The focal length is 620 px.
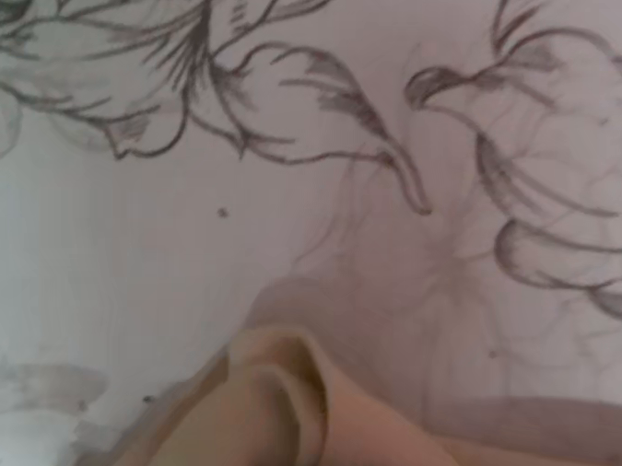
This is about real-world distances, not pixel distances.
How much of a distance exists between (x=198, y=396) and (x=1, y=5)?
0.232 feet

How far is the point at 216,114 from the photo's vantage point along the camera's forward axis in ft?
0.336

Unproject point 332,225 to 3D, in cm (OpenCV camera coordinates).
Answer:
(0.4, -0.2, 10.3)

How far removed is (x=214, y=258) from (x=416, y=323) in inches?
1.39

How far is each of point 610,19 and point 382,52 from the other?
0.035 metres

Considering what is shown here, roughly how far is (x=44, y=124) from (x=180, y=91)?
0.080 feet

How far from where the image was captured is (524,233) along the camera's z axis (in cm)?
9.8

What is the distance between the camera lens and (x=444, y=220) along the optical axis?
100 millimetres

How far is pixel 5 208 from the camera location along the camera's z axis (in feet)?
0.363

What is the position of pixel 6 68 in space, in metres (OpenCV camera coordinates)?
(-0.052, -0.027, 0.106)

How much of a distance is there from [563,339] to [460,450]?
2.4 centimetres

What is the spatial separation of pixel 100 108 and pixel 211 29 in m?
0.023

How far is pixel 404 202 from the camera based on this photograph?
0.329ft

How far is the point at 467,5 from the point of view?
0.094m

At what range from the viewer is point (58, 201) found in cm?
10.9

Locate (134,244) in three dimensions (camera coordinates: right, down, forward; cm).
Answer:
(-3.0, 0.1, 10.8)

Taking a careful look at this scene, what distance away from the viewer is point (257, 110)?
0.101m

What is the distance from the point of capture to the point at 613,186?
0.095 meters
